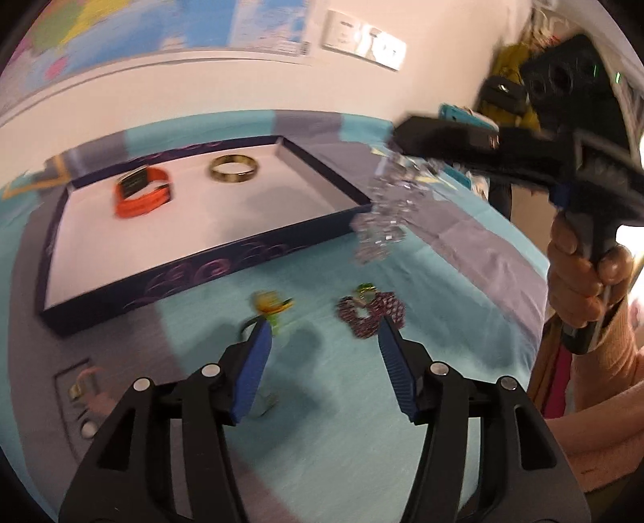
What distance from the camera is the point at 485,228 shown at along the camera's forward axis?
1.065 feet

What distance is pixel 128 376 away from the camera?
100 millimetres

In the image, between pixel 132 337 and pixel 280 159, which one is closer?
pixel 132 337

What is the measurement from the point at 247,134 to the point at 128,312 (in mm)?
343

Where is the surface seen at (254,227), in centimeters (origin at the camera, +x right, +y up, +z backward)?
(-5.9, 3.0, -21.1)

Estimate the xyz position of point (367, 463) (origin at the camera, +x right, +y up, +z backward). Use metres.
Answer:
(0.025, -0.110, -0.101)

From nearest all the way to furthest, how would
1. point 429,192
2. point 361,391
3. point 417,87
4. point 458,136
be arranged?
point 458,136, point 361,391, point 429,192, point 417,87

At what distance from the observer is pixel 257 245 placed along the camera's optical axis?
0.548 feet

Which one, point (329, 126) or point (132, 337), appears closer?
point (132, 337)

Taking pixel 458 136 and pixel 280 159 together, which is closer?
pixel 458 136

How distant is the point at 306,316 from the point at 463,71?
1.032 metres

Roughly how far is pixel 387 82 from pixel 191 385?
2.215ft

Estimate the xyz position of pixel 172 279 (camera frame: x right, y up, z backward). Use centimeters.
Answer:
(-9.4, -1.1, -13.6)

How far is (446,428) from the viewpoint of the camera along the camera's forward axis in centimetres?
4.9

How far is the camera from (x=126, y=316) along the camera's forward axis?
0.124 meters

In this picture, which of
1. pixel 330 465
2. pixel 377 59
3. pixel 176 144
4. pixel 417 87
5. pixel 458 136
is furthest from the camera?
pixel 417 87

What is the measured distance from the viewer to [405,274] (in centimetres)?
21.3

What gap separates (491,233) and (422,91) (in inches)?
21.32

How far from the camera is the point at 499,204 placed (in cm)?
91.6

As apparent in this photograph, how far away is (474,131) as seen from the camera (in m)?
0.072

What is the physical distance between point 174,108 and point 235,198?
0.214 metres

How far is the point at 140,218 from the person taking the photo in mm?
183

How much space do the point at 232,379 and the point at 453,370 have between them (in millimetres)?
75
